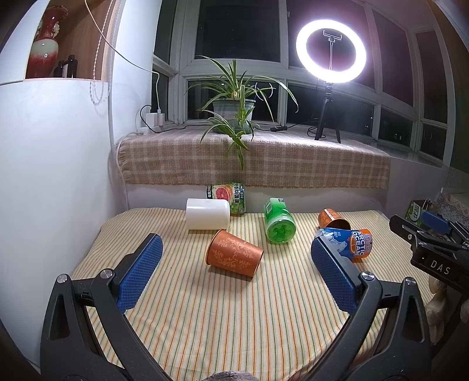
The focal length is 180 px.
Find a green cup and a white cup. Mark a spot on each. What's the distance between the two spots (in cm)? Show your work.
Green cup: pixel (278, 225), depth ≈ 35.6 cm
White cup: pixel (207, 213), depth ≈ 38.7 cm
Gap in the image plane ≈ 15.0 cm
Depth gap = 38.7 - 35.6 = 3.1 cm
Straight-line distance = √(gap in the image plane² + depth gap²) = √(15.0² + 3.1²) = 15.3 cm
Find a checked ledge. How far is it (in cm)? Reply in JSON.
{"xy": [252, 164], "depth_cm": 48.7}
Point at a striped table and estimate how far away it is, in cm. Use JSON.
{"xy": [234, 322], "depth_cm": 20.5}
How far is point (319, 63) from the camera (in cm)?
47.5
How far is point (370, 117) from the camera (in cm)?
114.2
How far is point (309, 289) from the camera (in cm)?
25.7
